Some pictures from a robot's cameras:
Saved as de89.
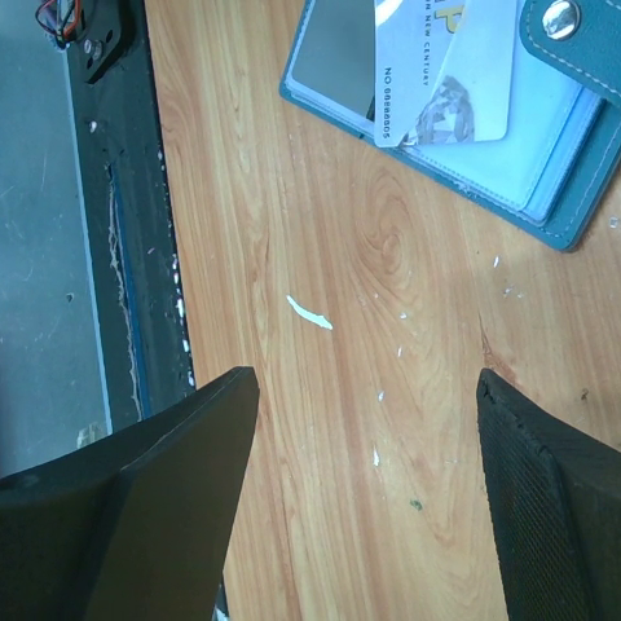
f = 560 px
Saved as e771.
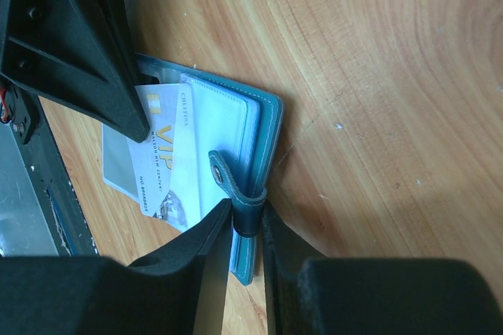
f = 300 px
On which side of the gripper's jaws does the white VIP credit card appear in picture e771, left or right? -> left
